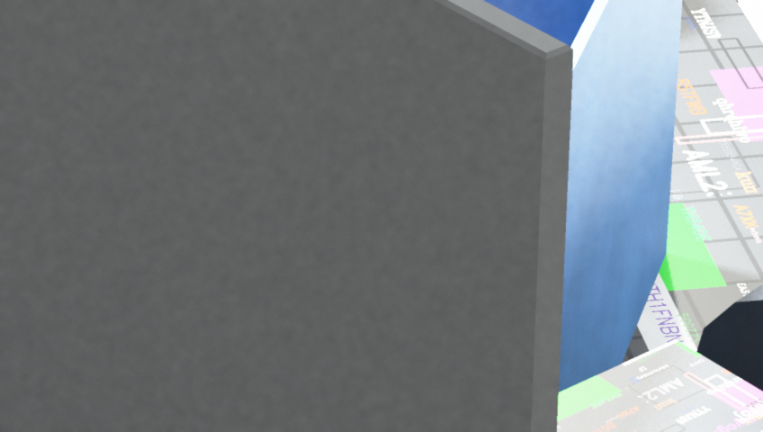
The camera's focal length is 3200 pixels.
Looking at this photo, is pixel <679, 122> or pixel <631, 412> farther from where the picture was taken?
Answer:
pixel <679, 122>
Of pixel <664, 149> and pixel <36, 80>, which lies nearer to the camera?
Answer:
pixel <36, 80>
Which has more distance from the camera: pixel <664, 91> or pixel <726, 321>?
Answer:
pixel <664, 91>
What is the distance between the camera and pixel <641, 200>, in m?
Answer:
1.46
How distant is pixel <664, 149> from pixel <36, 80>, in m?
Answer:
0.69
